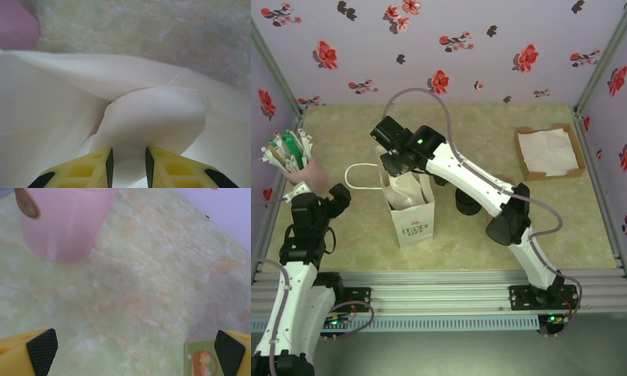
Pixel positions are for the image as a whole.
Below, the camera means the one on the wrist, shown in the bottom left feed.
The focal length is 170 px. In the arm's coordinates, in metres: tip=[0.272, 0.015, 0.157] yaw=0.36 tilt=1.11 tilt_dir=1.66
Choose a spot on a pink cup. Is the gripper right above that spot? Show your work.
Pink cup: at (62, 218)
Spot straight below the gripper: (81, 350)
Gap right in the picture ≈ -0.060 m
Gap up in the picture ≈ 0.113 m
Picture right, in the arm's axes = (cos(yaw), sin(yaw)) = (cos(0.36), sin(0.36)) = (0.936, 0.352)
Picture up, in the arm's axes = (-sin(yaw), cos(yaw)) = (-0.352, 0.936)
Move = gap right × picture right + gap up × picture up = -0.060 × (0.936, 0.352) + 0.113 × (-0.352, 0.936) = (-0.096, 0.085) m
New position = tip + move = (0.272, 0.015) + (-0.096, 0.085) = (0.176, 0.100) m
Length of the move = √((-0.096)² + 0.085²) = 0.128 m
Lined up (within 0.02 m)? 0.128 ≥ 0.02, so no
